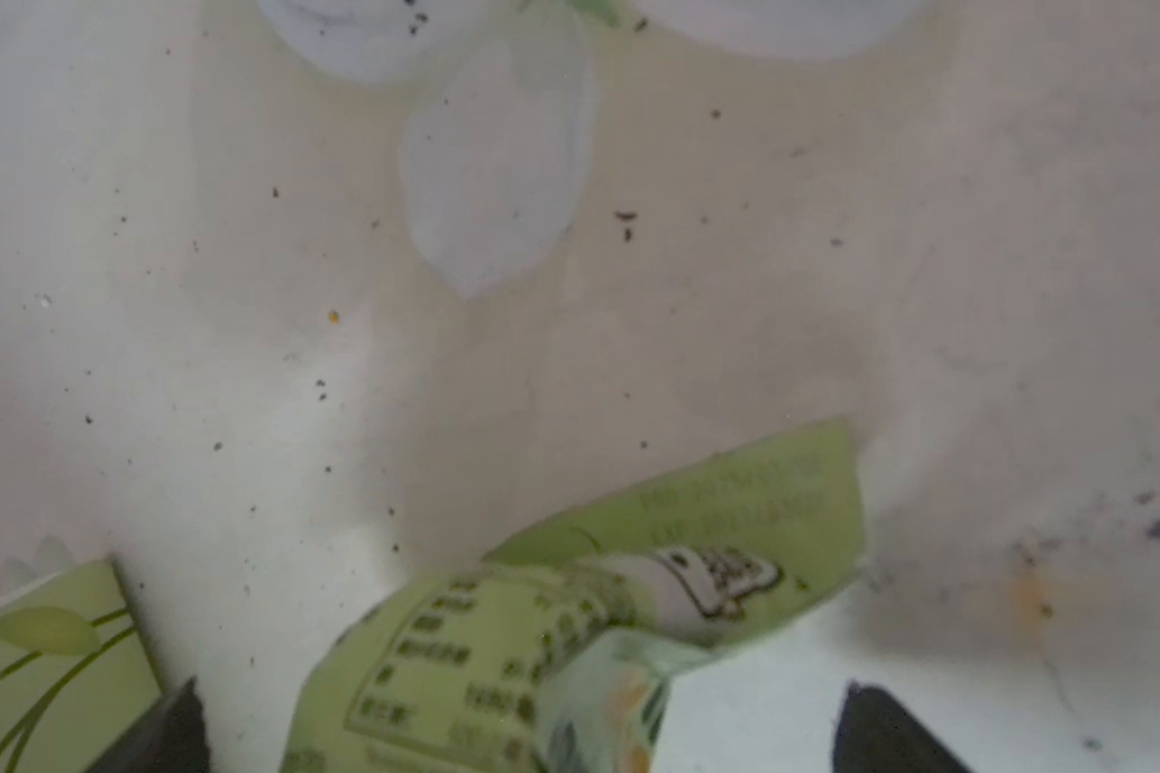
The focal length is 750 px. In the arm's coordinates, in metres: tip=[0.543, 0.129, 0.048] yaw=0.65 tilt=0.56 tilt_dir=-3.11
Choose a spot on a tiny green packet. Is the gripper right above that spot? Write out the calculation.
Tiny green packet: pixel (478, 731)
Where the gripper would land: (512, 734)
Error right in the image ≈ 0.008 m, ignoring height (the point only appears left of the landing spot because of the viewpoint)
Error up in the image ≈ 0.018 m
Image right, in the arm's axes = (cos(yaw), sin(yaw)) = (cos(0.65), sin(0.65)) = (0.796, 0.605)
Image up, in the arm's axes = (-sin(yaw), cos(yaw)) = (-0.605, 0.796)
Move = error right × image right + error up × image up = 0.008 × (0.796, 0.605) + 0.018 × (-0.605, 0.796) = (-0.005, 0.019) m
Target = tip + move = (0.543, 0.129) + (-0.005, 0.019) = (0.538, 0.148) m
Distance to move = √((-0.005)² + 0.019²) = 0.01965 m
Lined up (within 0.02 m)? 0.01965 < 0.02, so yes
